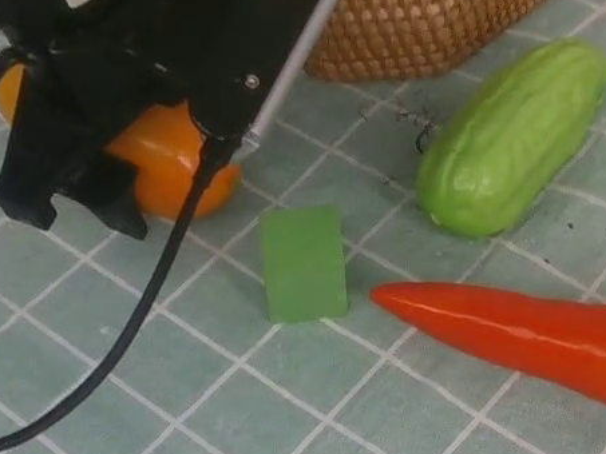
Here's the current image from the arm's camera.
Q: If I poke the gourd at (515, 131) on its right side, will it slide toward the centre of the photo?
A: yes
Q: Turning the picture 90 degrees anticlockwise into portrait, which half would hold the gourd, the top or bottom?
A: top
